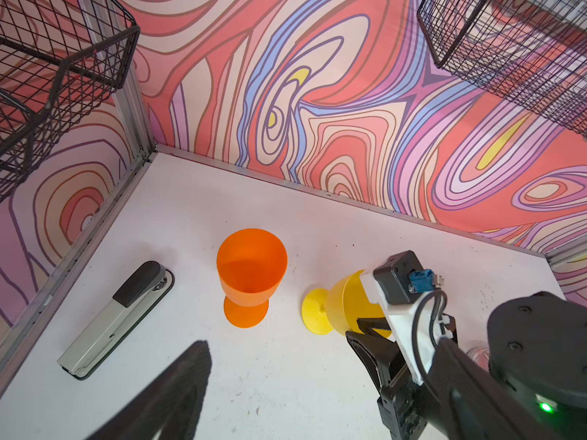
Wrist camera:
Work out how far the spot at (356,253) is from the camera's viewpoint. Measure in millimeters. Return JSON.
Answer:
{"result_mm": 547}
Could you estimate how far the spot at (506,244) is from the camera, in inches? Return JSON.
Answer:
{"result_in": 27.5}
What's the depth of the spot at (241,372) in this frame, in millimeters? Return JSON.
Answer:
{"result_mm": 390}
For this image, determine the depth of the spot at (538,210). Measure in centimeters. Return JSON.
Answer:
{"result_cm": 59.6}
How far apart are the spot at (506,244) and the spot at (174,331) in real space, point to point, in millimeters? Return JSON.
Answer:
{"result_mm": 898}
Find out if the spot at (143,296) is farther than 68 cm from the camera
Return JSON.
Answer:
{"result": false}
